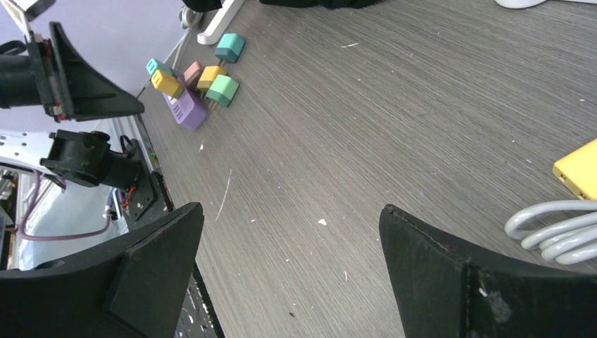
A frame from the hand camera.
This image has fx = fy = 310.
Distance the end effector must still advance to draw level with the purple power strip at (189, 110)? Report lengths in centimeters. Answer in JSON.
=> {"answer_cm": 34.0}
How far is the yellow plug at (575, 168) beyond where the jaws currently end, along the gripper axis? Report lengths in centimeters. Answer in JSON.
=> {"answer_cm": 6.1}
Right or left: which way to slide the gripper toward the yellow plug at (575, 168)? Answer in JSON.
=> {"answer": "right"}
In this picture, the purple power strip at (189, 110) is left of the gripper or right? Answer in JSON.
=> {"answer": "left"}
